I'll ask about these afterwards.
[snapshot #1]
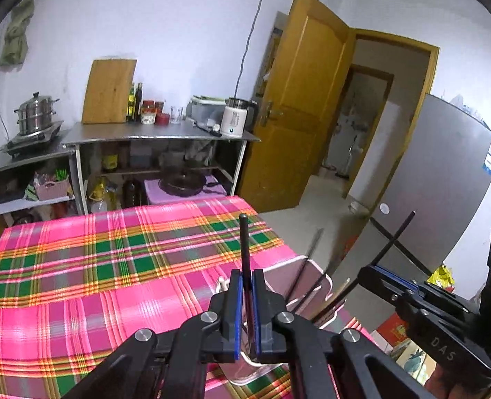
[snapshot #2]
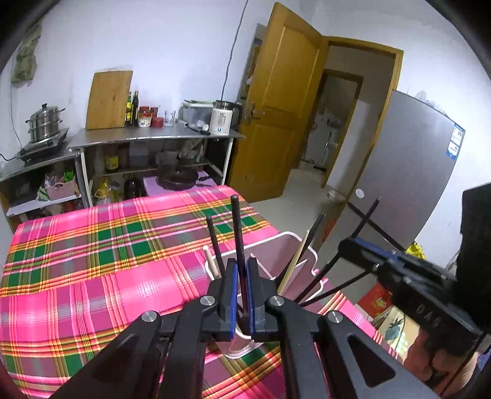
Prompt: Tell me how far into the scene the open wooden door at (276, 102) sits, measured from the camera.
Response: 1.37 meters

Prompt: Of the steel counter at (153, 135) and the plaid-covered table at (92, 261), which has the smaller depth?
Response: The plaid-covered table

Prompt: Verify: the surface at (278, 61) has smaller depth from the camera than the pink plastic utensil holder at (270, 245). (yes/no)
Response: No

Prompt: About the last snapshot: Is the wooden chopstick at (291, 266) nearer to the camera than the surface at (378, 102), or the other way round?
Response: The wooden chopstick at (291, 266)

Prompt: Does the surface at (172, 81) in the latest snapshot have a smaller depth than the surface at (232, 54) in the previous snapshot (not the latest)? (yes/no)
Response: Yes

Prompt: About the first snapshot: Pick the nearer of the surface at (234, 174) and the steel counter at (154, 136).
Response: The steel counter at (154, 136)

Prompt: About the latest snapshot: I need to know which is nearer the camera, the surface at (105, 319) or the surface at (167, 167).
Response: The surface at (105, 319)

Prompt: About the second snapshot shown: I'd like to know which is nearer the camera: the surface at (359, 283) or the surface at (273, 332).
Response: The surface at (273, 332)

